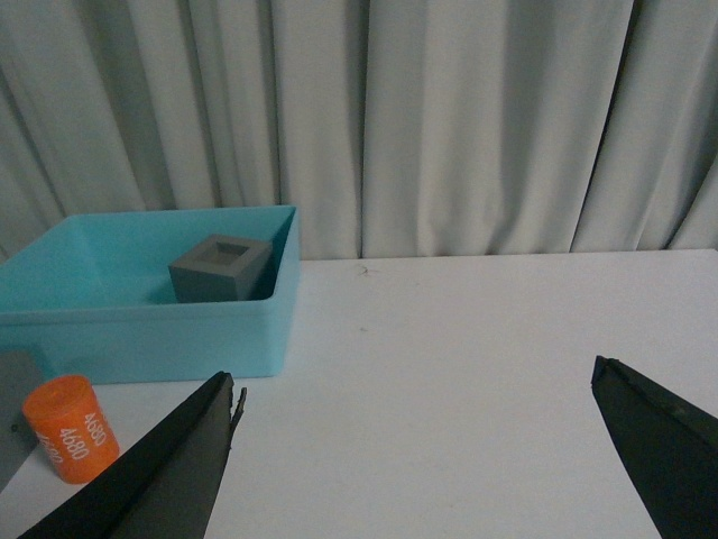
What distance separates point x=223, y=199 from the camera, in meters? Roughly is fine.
Somewhere near 0.63 meters.

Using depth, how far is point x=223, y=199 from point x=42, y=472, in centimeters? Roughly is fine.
They're about 38 centimeters apart.

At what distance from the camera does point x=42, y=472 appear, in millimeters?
About 382 millimeters.

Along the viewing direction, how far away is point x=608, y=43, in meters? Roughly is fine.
The camera is 0.51 meters from point x=608, y=43.

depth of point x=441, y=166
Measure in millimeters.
Roughly 617 millimeters from the viewpoint.

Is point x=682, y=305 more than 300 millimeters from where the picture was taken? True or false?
true

